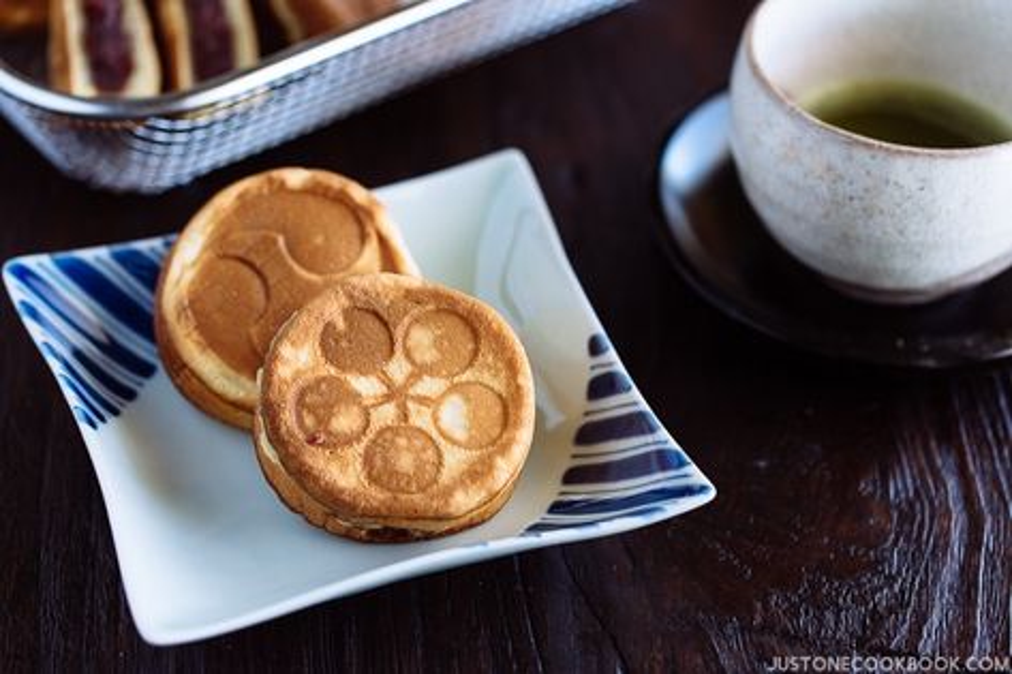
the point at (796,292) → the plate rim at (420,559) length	174 millimetres
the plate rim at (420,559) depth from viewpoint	459 millimetres
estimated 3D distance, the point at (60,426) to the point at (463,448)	137 millimetres
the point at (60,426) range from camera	546 millimetres
